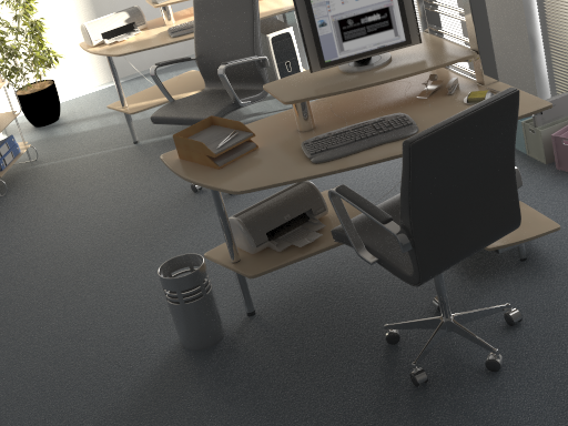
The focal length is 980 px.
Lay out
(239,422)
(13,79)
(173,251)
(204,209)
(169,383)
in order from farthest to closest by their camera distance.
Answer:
1. (13,79)
2. (204,209)
3. (173,251)
4. (169,383)
5. (239,422)

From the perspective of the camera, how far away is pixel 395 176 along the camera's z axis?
5442 mm

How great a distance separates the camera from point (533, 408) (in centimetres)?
350

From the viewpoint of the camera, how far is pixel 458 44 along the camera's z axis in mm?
4467

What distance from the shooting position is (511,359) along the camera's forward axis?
148 inches

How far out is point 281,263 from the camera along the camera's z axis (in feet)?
14.0

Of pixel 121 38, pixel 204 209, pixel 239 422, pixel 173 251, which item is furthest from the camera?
pixel 121 38

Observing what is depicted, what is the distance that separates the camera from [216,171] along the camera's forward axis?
416 cm

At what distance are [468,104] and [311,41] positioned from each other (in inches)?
29.4

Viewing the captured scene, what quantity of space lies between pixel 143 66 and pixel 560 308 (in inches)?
212

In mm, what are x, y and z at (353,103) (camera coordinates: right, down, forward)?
(318, -502, 4500)

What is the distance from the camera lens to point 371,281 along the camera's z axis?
452cm

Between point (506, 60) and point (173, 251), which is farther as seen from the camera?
point (506, 60)

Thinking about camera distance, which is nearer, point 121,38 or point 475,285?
point 475,285

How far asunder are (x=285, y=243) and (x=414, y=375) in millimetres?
934

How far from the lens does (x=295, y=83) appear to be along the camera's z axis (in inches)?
175

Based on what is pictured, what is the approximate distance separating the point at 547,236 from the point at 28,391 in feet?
7.91

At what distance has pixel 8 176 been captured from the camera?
22.9ft

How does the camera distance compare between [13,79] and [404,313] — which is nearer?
[404,313]

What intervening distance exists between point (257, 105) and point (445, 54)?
290 centimetres

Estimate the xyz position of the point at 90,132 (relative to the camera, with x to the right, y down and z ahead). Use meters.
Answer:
(-1.48, -0.61, 7.44)

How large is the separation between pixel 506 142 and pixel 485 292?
3.18ft

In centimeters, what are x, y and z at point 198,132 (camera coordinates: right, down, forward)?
(-39, -36, 443)
